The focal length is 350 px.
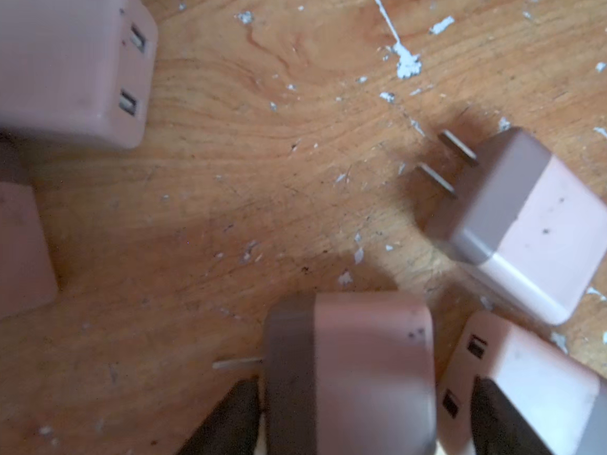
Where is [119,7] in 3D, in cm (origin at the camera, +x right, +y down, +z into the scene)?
(-4.6, -5.3, 9.5)

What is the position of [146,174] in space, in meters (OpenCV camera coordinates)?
(-0.048, -0.016, 0.120)

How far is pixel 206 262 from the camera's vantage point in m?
0.120

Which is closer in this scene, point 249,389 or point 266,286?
point 249,389

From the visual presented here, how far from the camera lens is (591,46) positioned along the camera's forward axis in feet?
0.394

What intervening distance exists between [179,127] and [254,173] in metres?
0.027

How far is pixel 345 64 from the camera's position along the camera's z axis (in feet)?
0.394

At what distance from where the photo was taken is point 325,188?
120 mm

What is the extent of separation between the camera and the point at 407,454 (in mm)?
93

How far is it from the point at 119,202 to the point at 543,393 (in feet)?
0.447

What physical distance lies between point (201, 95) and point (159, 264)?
53 millimetres

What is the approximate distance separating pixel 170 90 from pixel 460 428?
0.427 ft

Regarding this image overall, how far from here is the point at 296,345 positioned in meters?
0.094

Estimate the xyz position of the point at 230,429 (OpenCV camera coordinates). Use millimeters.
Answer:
(-14, 39, 81)

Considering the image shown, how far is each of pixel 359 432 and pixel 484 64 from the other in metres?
0.122

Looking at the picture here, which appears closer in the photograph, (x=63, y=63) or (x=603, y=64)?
(x=63, y=63)

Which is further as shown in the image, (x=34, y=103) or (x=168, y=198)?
(x=168, y=198)

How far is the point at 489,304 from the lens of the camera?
12.0 centimetres

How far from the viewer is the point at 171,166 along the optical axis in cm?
12.0

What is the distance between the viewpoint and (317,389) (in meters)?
0.093
